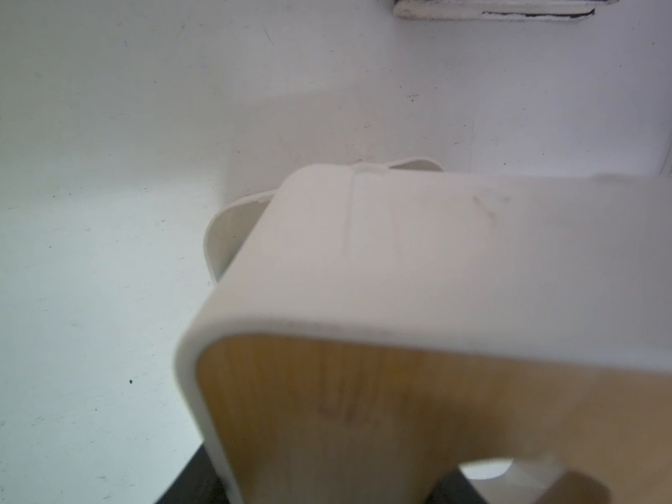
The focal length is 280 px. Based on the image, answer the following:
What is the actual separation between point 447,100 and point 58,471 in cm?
35.4

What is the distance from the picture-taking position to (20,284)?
15.6cm

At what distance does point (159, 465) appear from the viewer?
0.20 meters

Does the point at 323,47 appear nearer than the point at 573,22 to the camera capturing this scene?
Yes

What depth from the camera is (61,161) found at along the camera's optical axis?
15.0 centimetres

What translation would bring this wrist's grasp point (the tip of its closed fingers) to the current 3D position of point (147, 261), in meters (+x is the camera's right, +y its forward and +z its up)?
(-0.113, 0.075, 0.044)

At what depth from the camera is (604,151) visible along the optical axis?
23.8 cm

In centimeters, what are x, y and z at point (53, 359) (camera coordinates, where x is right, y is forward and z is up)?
(-17.7, 16.9, -6.3)

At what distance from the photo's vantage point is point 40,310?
0.530ft

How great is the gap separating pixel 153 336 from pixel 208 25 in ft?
0.59

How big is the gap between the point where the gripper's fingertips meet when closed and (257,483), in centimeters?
4.0

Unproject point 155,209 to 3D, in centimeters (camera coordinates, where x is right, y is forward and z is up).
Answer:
(-11.0, 16.6, 2.4)

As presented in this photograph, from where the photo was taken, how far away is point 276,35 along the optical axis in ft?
0.54

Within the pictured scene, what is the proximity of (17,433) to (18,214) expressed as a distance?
13.3cm

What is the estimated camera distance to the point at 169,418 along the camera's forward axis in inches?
7.69

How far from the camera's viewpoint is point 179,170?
0.17 metres

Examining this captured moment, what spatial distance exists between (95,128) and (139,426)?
7.17 inches

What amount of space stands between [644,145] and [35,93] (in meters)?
0.43

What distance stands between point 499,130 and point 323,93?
0.435 feet

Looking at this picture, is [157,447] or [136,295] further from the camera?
[157,447]

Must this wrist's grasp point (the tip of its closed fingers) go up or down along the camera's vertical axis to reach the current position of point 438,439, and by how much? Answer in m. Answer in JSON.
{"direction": "up", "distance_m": 0.019}

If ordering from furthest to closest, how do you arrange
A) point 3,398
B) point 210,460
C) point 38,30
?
1. point 3,398
2. point 38,30
3. point 210,460

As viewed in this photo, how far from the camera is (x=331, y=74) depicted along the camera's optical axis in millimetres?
175

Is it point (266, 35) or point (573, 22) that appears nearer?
point (266, 35)

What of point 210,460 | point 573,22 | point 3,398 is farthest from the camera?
point 573,22

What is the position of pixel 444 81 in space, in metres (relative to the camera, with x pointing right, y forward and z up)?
(0.073, 0.194, 0.109)

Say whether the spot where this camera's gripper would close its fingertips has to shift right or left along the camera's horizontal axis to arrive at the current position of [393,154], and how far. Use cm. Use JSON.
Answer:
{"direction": "right", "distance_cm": 4.3}
